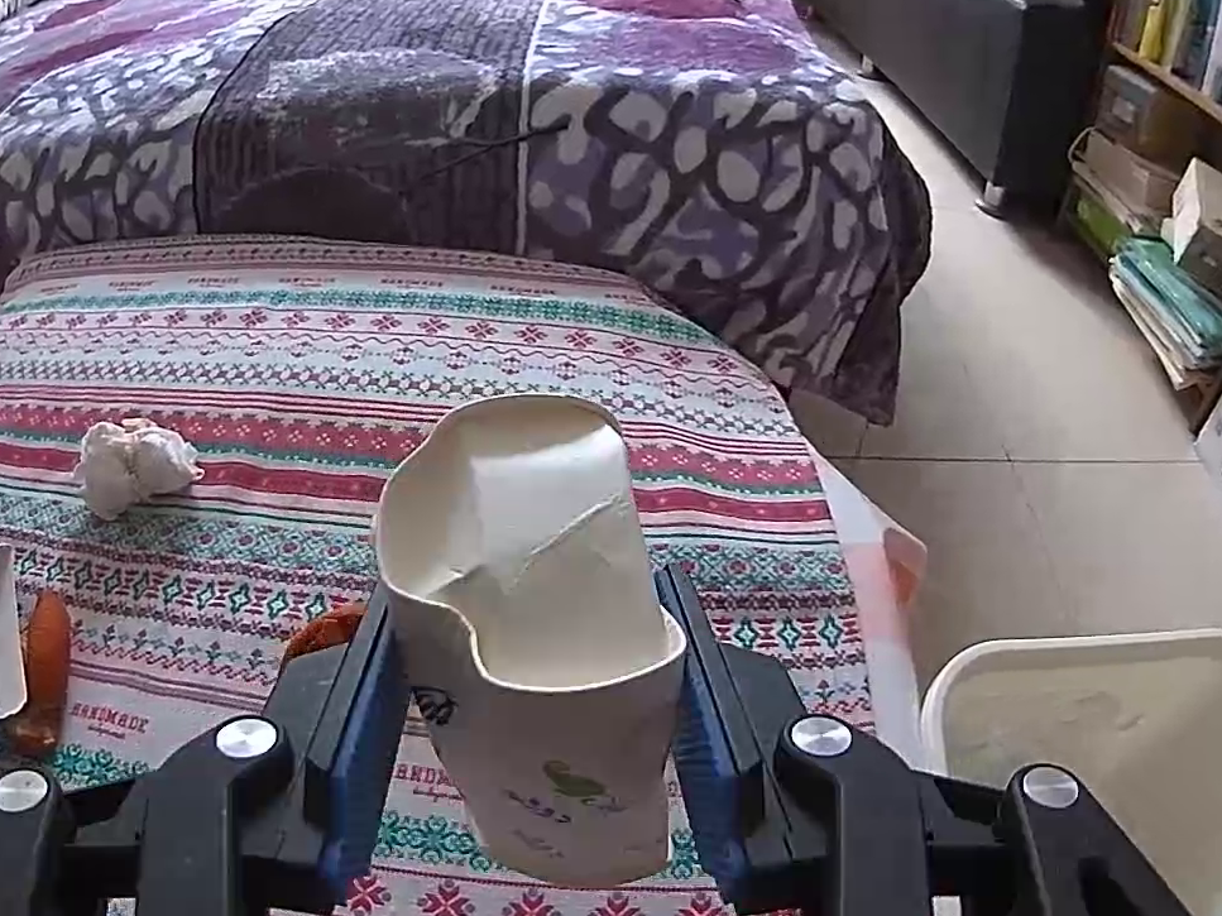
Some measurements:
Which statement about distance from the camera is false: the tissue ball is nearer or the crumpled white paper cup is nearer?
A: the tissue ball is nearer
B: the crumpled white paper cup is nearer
A
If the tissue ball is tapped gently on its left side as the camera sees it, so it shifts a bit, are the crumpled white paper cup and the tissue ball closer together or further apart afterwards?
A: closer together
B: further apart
A
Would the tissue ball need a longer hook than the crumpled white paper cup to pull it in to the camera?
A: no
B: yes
B
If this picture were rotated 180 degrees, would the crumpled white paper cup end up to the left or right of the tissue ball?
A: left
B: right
A
